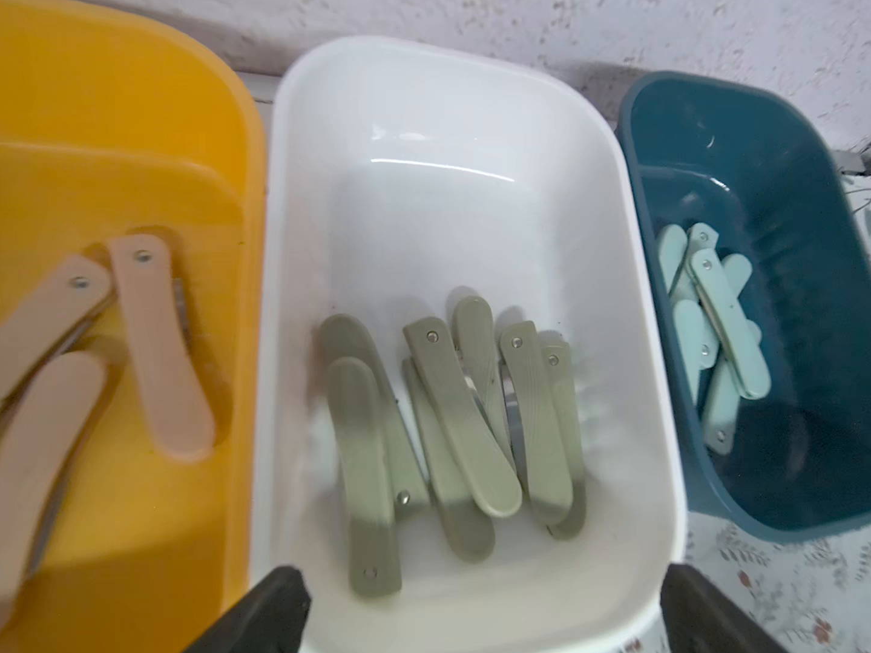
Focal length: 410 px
### How far do I shift left or right to line up with the yellow tub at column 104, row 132? [mm] Positive means right.
-173

### Moving forward 58 mm along where it's aimed, does the hand stay short of the yellow tub? Yes or no?
Yes

### Looking at the wrist camera feed, what's the up/down separation between the yellow tub and the gripper's pointing line? [mm] Count down as positive.
-91

